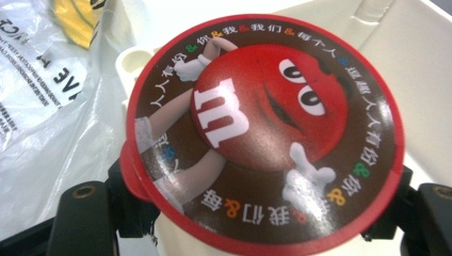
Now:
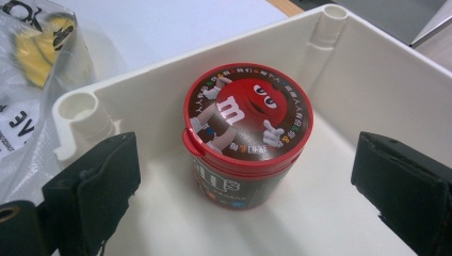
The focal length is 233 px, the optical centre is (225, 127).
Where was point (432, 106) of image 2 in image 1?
out of view
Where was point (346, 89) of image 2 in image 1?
[385, 67]
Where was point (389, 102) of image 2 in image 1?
[430, 83]
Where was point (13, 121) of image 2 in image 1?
[57, 76]
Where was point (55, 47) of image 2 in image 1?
[93, 5]
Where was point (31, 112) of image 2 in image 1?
[73, 69]
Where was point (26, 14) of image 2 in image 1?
out of view
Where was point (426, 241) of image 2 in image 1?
on the gripper
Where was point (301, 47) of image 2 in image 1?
[344, 20]
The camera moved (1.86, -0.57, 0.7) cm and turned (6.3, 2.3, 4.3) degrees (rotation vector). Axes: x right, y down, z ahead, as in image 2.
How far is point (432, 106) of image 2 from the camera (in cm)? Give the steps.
In image 1: out of view, so can't triangulate
Estimated depth ≈ 13.9 cm
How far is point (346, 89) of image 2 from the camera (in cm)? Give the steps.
In image 1: (385, 67)
Lens distortion: small
Corrected for the turn = (385, 67) rotated by (-6.3, -2.3, -4.3) degrees = (364, 84)
Disparity in x = 364 − 346 = 18 px
Pixels from centre = 364 − 225 = 139 px
Depth = (focal length × move right − pixels from centre × move ahead) / disparity = (233 × 1.86 − 139 × 0.7) / 18 = (433.38 − 97.3) / 18 = 336.08 / 18 = 18.7 cm
